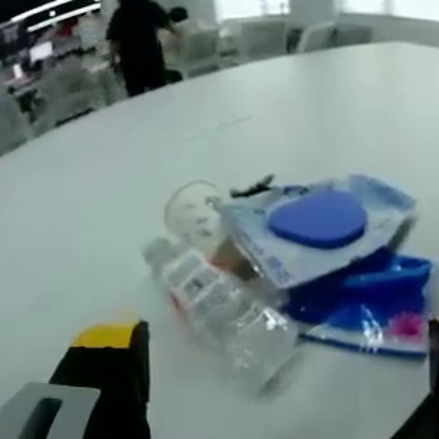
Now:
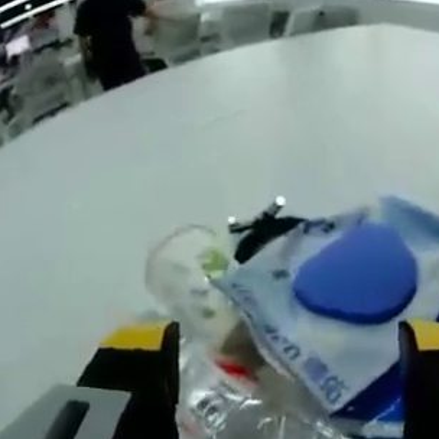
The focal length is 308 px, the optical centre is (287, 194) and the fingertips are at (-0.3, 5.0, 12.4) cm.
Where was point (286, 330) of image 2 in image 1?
[257, 240]
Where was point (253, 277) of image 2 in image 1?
[239, 210]
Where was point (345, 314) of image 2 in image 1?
[303, 238]
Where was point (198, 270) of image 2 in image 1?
[203, 206]
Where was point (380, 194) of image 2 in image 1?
[351, 173]
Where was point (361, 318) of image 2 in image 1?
[314, 243]
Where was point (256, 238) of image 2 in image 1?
[247, 195]
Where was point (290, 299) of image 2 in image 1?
[265, 226]
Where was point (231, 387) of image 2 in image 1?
[214, 272]
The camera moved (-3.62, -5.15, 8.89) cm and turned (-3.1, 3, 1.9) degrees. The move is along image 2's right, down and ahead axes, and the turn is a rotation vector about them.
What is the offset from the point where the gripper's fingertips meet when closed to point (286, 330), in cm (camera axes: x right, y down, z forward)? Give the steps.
Match in image 1: (257, 240)
Lens distortion: too large to triangulate
Depth: about 16.1 cm
Right of the camera: about 0.0 cm
Down from the camera: about 7.7 cm
From the fingertips = (right, down, depth) - fingertips = (0.0, 7.7, 16.1) - (-0.3, 5.0, 12.4) = (0.3, 2.7, 3.7) cm
Between the fingers? no
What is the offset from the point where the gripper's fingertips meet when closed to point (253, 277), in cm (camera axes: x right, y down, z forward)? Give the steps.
Match in image 1: (239, 210)
Lens distortion: small
Corrected for the turn = (239, 210) rotated by (3.1, -3, -1.9) degrees = (223, 195)
Disparity in y = 195 - 277 = -82 px
Pixels from centre = 195 - 194 = 1 px
Depth = (focal length * move down - pixels from centre * move ahead) / disparity = (308 * (-5.15) - 1 * 8.89) / (-82) = (-1586.2 - 8.89) / (-82) = -1595.09 / (-82) = 19.5 cm
Right of the camera: about -2.2 cm
Down from the camera: about 5.5 cm
From the fingertips = (right, down, depth) - fingertips = (-2.2, 5.5, 19.5) - (-0.3, 5.0, 12.4) = (-1.9, 0.5, 7.1) cm
Between the fingers? no
